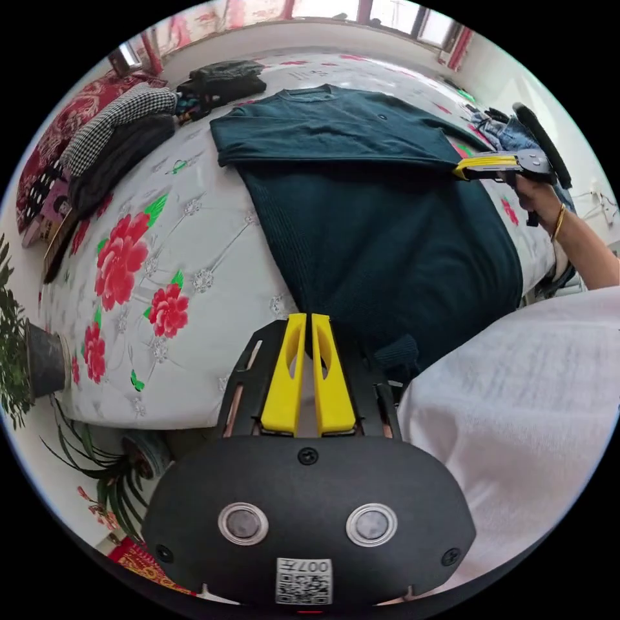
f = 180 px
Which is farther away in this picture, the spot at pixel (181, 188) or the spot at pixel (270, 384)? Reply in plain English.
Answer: I'd go with the spot at pixel (181, 188).
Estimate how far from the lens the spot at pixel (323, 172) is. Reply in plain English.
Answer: 19.7 centimetres.
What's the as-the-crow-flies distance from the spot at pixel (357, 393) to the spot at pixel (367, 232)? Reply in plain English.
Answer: It comes to 18.3 centimetres.
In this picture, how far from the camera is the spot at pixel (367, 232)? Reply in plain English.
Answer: Approximately 19.2 centimetres.
